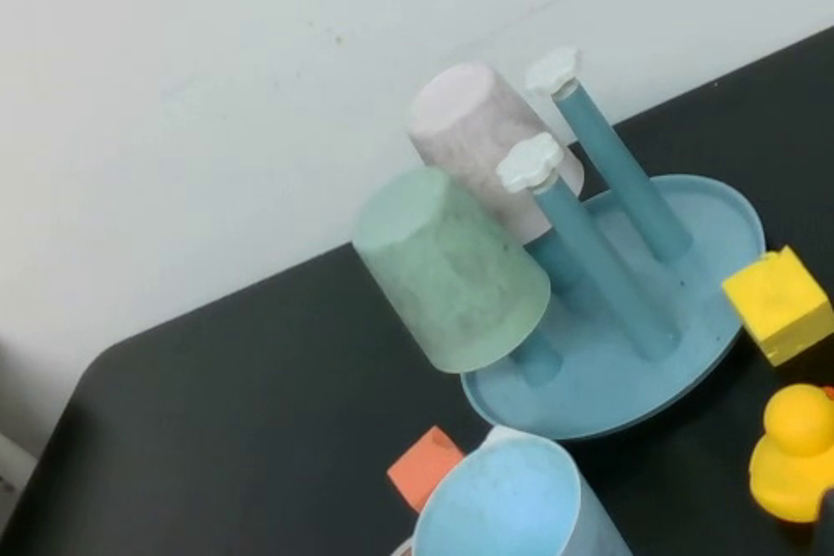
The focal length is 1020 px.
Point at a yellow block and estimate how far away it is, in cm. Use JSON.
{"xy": [777, 298], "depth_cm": 40.2}
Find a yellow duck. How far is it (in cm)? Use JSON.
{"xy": [811, 452], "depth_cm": 35.5}
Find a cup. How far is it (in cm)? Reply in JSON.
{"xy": [522, 553], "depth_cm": 37.6}
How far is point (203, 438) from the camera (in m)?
0.62
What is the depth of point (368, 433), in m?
0.54
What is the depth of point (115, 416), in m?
0.71
